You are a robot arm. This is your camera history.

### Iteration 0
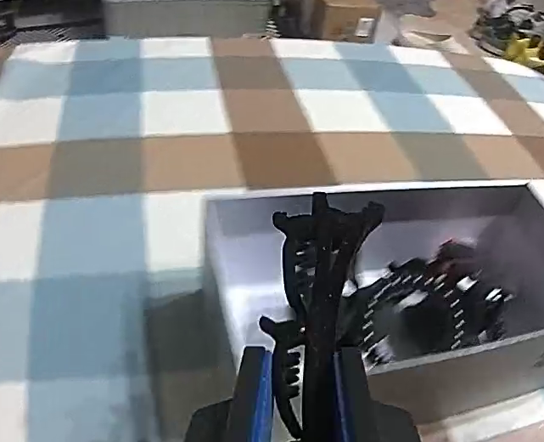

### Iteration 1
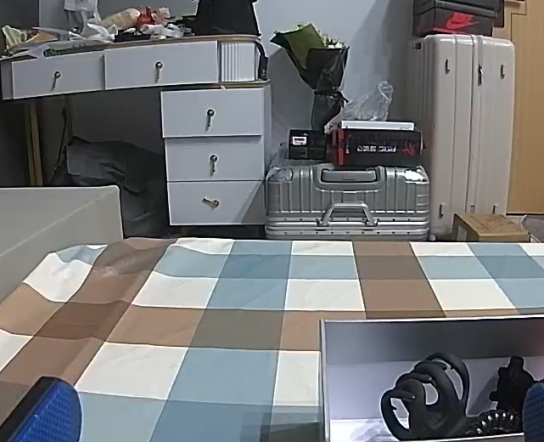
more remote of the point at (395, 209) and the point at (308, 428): the point at (395, 209)
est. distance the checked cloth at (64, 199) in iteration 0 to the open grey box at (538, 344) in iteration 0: 0.272 meters
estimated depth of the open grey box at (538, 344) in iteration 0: 0.195 meters
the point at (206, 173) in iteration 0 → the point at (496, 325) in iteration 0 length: 0.202 meters
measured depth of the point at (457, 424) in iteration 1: 0.216 meters
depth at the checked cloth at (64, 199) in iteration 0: 0.304 meters
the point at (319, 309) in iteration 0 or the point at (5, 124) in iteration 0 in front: the point at (319, 309) in iteration 0
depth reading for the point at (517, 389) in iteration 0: 0.228 meters
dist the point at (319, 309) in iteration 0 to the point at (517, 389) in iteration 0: 0.165 meters
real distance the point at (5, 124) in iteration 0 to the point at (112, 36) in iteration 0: 1.100 meters
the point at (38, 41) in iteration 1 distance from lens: 1.714 meters
